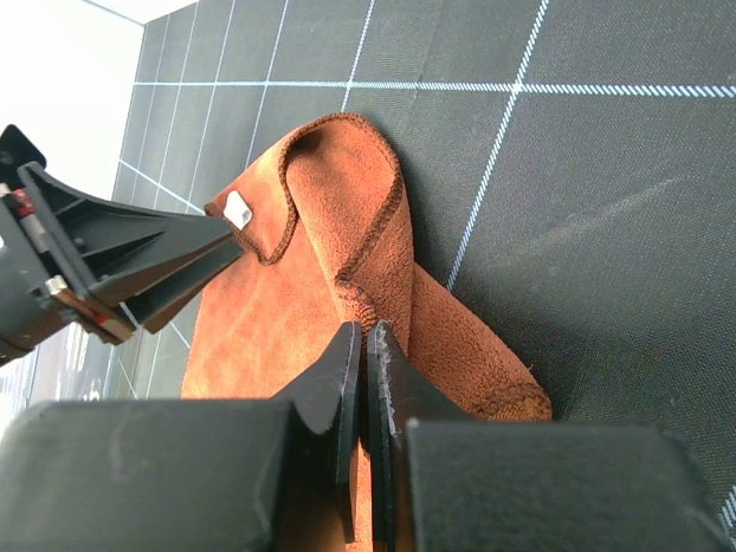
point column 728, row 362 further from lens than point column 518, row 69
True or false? False
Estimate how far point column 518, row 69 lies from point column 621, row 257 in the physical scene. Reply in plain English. They're about 8.1 centimeters apart.
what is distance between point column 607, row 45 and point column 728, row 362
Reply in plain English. I get 10.1 centimeters.
